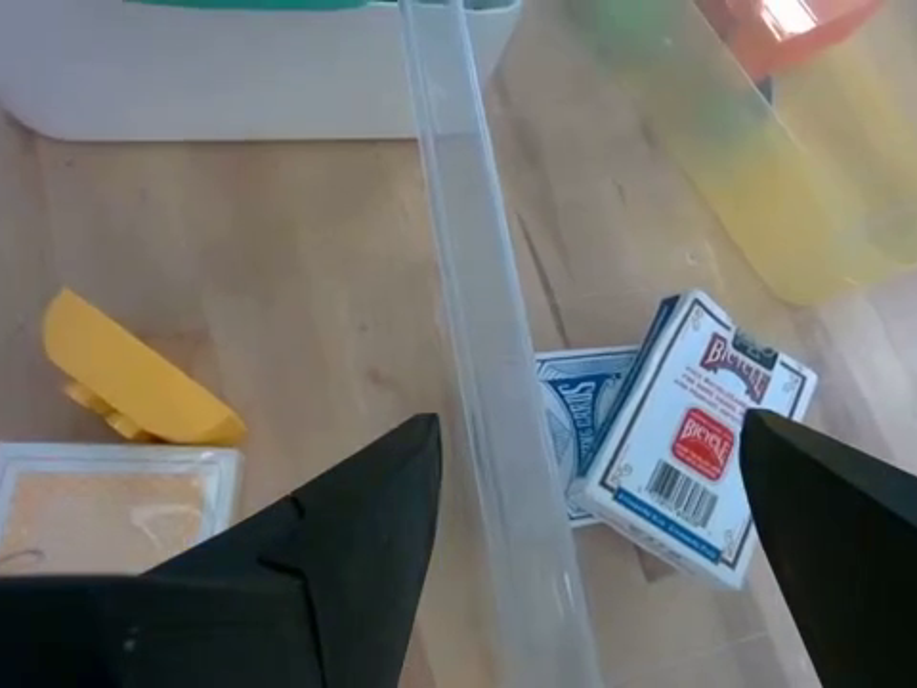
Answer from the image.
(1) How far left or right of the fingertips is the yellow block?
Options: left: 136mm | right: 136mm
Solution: left: 136mm
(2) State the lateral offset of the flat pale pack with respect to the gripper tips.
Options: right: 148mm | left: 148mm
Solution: left: 148mm
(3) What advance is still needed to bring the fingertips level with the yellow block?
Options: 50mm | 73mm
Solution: 73mm
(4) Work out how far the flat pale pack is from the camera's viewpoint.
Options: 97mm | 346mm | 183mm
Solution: 183mm
